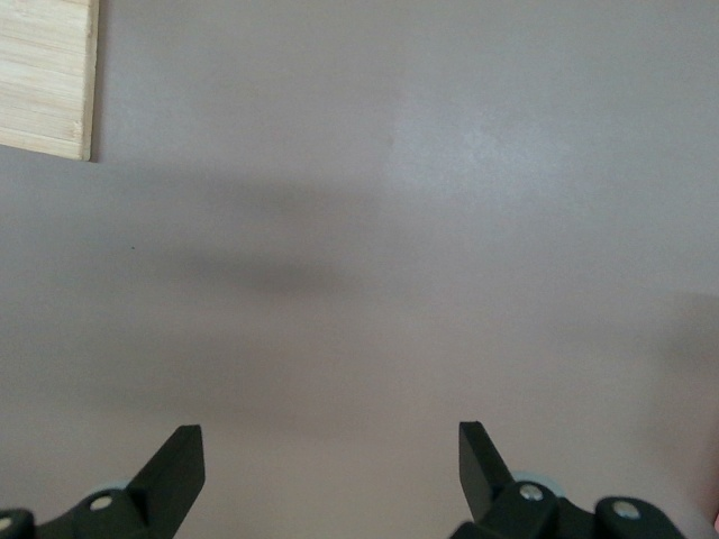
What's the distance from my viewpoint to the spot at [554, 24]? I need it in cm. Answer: 43.0 centimeters
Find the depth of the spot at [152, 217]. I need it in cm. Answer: 48.8 centimeters
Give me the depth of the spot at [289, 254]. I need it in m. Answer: 0.492 meters
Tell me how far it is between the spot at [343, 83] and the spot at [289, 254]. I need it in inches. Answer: 7.5 inches
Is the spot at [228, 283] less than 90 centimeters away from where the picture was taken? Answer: Yes
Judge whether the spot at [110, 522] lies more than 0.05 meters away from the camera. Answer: Yes
